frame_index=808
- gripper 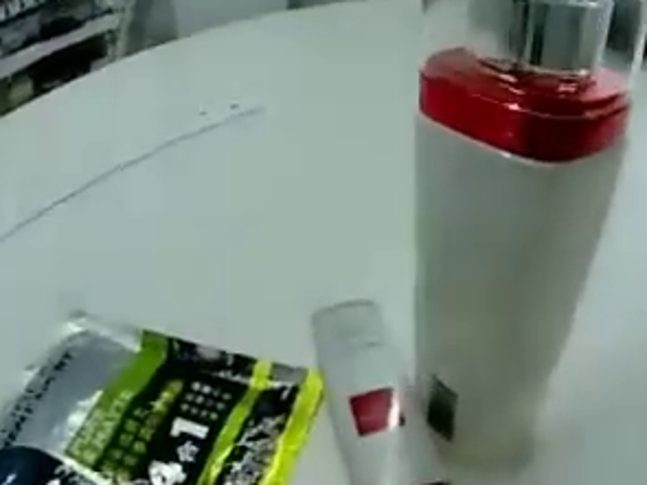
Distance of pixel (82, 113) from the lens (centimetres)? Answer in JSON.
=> {"value_cm": 58.5}
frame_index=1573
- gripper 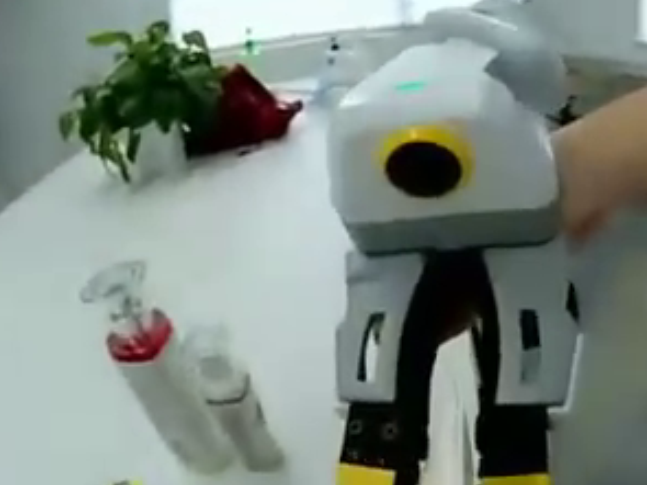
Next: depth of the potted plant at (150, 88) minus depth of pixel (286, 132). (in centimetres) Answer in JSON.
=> {"value_cm": -21.9}
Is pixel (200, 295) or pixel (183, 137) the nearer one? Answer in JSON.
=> {"value": "pixel (200, 295)"}
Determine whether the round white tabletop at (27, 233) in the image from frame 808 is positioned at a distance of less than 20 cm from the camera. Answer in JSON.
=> {"value": false}
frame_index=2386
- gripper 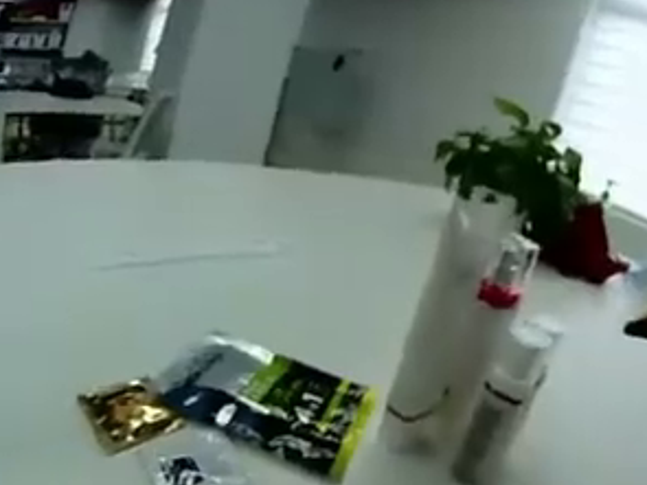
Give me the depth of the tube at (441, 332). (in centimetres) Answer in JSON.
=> {"value_cm": 28.7}
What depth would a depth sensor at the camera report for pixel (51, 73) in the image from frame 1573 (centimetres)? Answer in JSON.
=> {"value_cm": 241.0}
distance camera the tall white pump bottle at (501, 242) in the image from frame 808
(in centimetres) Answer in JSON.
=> {"value_cm": 8.7}
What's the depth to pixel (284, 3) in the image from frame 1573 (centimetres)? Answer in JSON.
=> {"value_cm": 221.5}
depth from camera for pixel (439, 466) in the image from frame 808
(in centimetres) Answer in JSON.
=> {"value_cm": 12.1}
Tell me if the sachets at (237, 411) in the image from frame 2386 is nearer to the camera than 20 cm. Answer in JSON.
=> {"value": false}
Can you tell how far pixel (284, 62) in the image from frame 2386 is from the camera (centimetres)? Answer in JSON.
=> {"value_cm": 310.5}
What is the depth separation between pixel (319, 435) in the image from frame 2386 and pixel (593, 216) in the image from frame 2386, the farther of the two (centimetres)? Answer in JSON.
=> {"value_cm": 69.8}
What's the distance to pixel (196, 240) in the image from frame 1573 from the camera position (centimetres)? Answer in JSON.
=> {"value_cm": 66.9}
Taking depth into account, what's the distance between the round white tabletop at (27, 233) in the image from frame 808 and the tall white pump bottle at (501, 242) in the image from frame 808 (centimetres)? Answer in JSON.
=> {"value_cm": 37.7}
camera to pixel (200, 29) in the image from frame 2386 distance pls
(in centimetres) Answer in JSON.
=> {"value_cm": 263.9}
